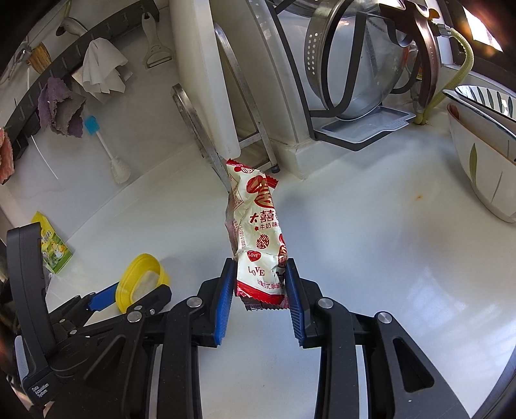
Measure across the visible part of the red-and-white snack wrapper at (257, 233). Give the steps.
Real size ≈ 3.5 cm
Edge pixels: (229, 237), (281, 230)
Apparent size = √((281 - 229)² + (237 - 230)²) = 52 px
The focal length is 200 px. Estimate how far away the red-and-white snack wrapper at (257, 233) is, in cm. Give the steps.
Depth = focal length × real size / apparent size = 200 × 3.5 / 52 = 13.5 cm
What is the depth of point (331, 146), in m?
0.236
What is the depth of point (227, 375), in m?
0.114
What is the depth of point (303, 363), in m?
0.108
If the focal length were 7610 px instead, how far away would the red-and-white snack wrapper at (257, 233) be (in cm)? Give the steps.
Depth = focal length × real size / apparent size = 7610 × 3.5 / 52 = 512.2 cm
